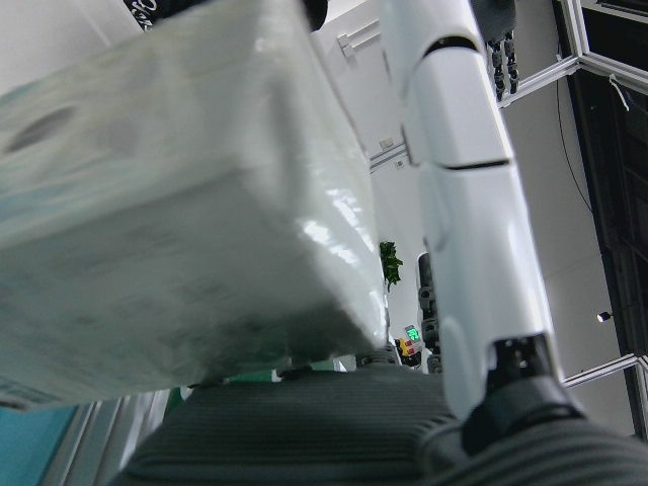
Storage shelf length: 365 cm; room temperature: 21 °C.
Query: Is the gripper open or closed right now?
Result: Hard to tell from this view
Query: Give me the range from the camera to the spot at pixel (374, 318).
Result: 16.7 cm.
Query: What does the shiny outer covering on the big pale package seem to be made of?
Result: Clear plastic film
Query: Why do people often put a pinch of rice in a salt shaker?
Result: The rice absorbs moisture, which helps keep the salt from clumping.
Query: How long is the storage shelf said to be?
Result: The storage shelf is said to be 365 cm long.
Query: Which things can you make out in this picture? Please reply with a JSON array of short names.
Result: ["wrapped package", "white robot arm", "dark ribbed gripper part", "green leaves", "metal frame bars", "black robotic fingers", "white wall"]
